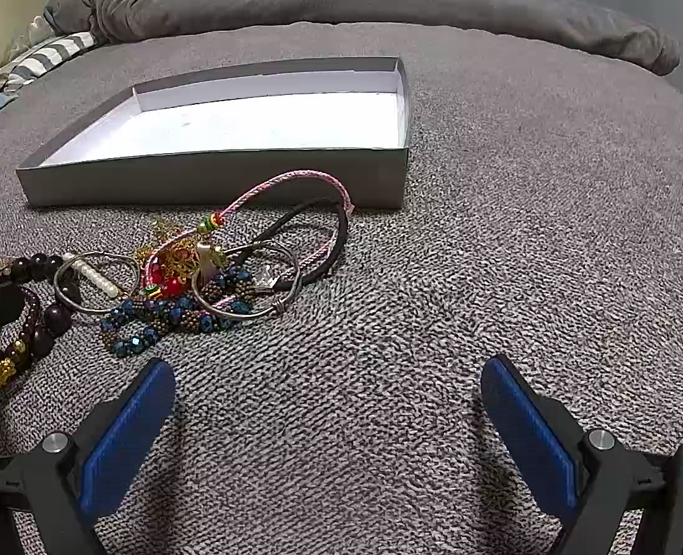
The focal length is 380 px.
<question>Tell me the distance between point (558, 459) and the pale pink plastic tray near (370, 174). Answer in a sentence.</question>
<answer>I don't see the pale pink plastic tray anywhere in the frame.</answer>
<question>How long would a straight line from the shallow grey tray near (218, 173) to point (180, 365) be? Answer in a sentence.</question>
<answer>The estimated distance from point (180, 365) to the shallow grey tray near (218, 173) is 10.6 centimetres.</answer>
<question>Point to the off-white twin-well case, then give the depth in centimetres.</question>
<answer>I can't spot any off-white twin-well case.</answer>
